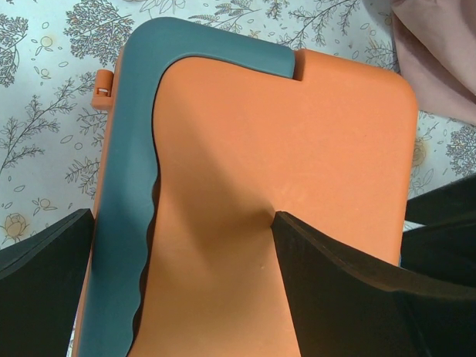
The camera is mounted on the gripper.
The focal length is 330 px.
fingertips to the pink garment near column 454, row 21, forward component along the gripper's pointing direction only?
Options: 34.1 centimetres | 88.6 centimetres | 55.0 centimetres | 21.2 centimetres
21.2 centimetres
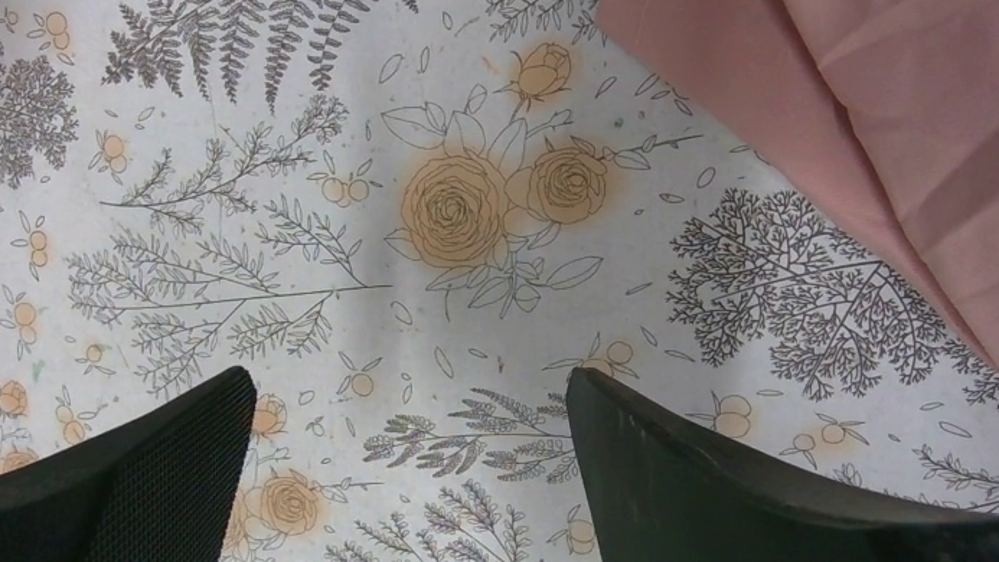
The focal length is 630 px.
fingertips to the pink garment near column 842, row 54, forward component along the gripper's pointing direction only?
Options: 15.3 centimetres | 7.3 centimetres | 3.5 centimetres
7.3 centimetres
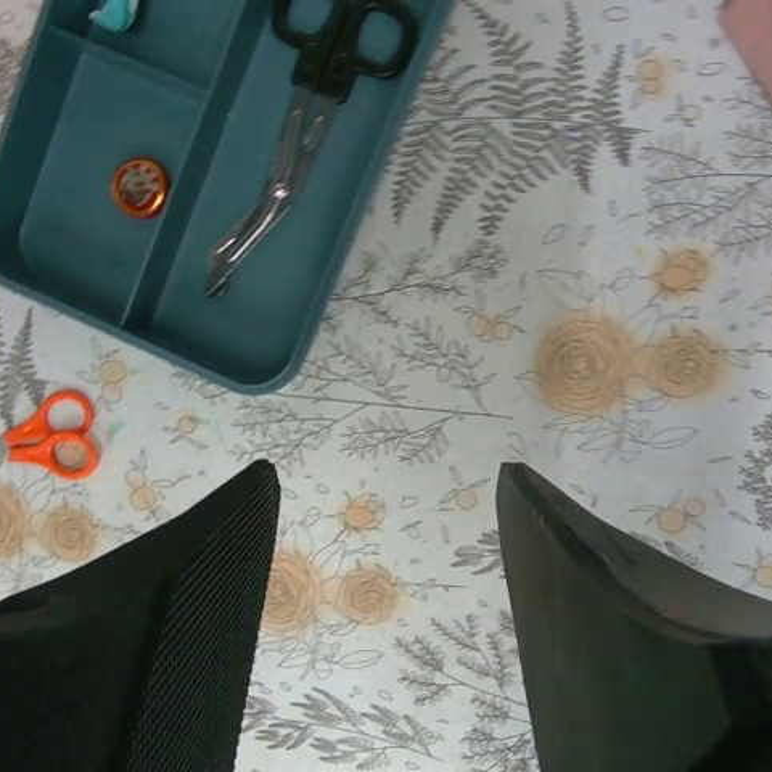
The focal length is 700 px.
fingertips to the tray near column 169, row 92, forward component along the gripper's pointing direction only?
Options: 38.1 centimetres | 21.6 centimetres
21.6 centimetres
